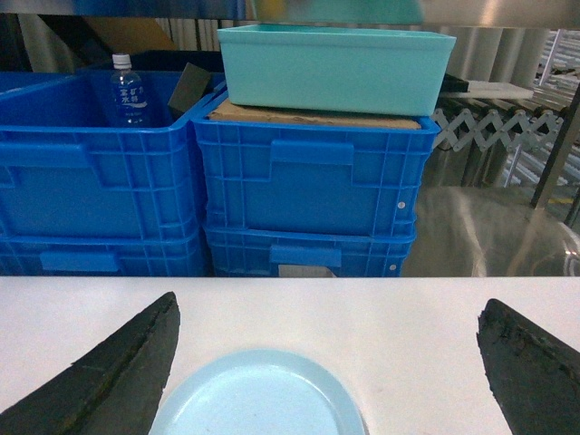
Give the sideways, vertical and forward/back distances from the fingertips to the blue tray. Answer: 4.9 cm to the left, then 25.5 cm down, then 14.4 cm forward
